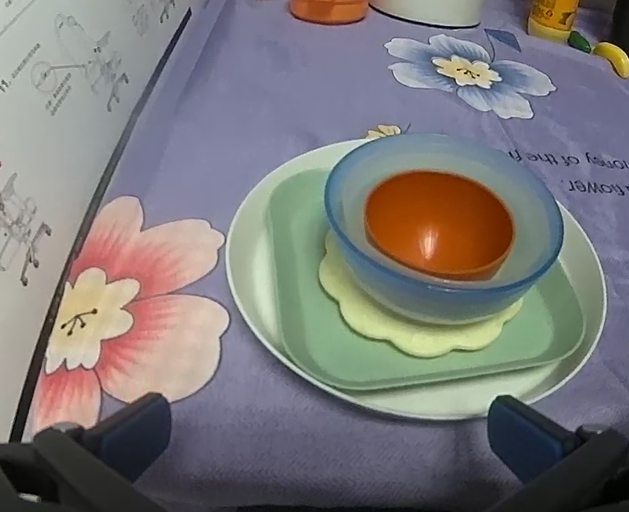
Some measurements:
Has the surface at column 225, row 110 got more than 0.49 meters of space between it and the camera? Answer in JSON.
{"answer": false}
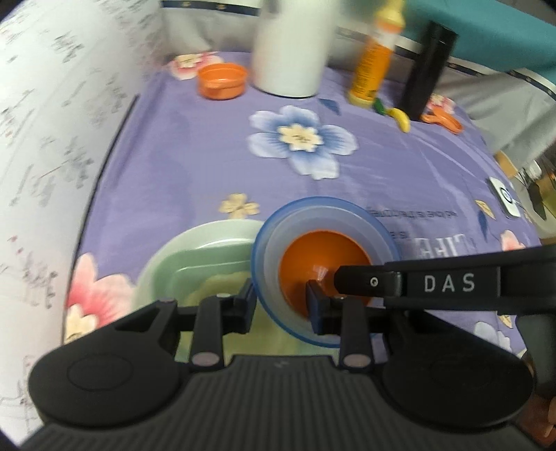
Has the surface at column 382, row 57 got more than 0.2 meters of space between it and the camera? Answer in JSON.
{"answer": true}
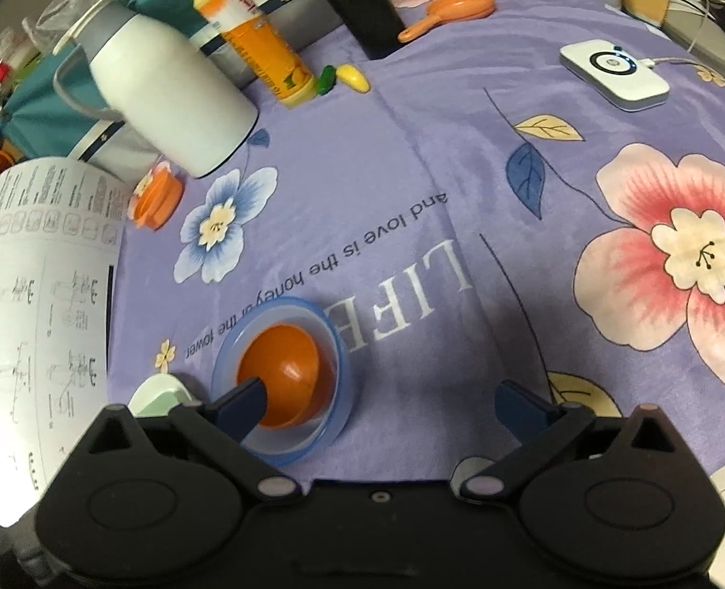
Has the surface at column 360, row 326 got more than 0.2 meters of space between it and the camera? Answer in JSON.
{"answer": true}
